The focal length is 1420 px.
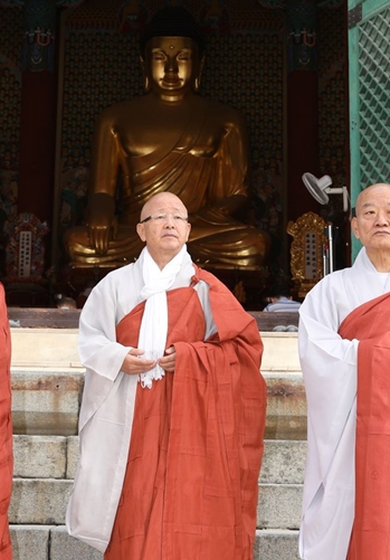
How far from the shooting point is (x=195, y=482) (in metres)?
4.09

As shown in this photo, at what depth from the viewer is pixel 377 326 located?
4064mm

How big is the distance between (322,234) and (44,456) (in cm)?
519

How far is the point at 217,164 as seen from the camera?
11.0 meters

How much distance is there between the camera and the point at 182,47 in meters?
11.0

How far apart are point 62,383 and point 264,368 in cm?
138

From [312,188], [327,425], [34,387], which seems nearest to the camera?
[327,425]

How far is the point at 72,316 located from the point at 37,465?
2073 millimetres

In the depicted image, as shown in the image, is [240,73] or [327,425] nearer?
[327,425]

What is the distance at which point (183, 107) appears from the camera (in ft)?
36.5

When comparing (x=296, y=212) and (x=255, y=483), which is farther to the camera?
(x=296, y=212)

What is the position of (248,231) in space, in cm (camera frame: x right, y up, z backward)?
(38, 34, -1018)

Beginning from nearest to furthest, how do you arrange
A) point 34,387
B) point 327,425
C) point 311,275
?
point 327,425
point 34,387
point 311,275

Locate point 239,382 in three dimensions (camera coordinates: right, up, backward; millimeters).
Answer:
(132, -303, -4235)

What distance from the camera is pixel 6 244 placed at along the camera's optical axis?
36.5 ft

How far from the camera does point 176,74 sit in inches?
433

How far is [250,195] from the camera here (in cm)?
1090

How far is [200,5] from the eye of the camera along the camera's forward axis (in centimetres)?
1183

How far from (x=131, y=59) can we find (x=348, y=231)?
2.57 meters

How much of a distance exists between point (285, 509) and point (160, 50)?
6891mm

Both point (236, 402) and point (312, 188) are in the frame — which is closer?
point (236, 402)

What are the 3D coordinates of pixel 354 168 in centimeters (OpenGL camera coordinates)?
(73, 51, -651)

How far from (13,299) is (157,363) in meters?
6.64
